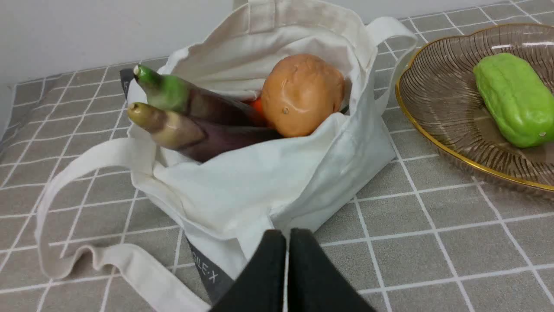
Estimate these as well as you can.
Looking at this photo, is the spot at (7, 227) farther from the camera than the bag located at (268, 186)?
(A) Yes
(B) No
A
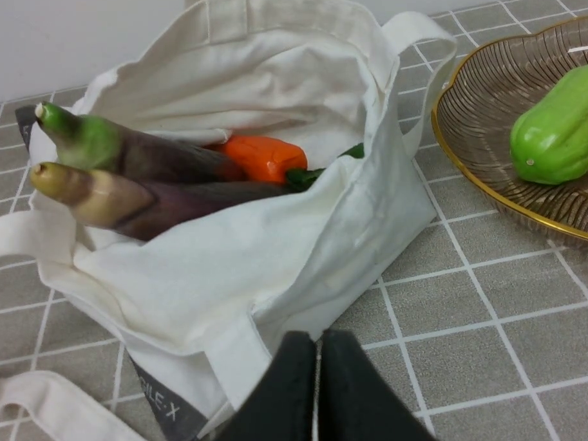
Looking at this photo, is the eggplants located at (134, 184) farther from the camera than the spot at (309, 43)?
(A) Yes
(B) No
B
